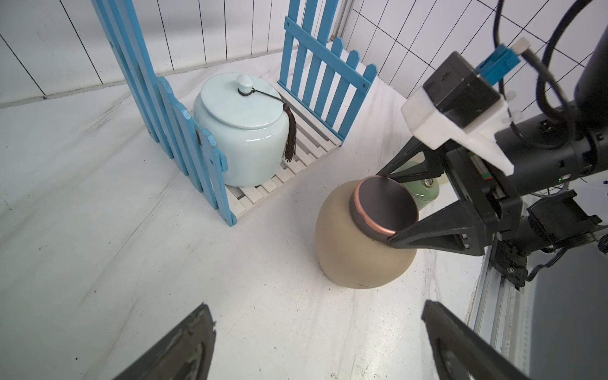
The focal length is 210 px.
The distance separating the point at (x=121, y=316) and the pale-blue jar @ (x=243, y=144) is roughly 8 inches.
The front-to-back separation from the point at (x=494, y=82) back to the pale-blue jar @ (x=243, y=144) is 5 inches.
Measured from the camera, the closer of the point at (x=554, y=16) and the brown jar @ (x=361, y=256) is the brown jar @ (x=361, y=256).
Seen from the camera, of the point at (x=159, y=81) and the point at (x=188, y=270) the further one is the point at (x=188, y=270).
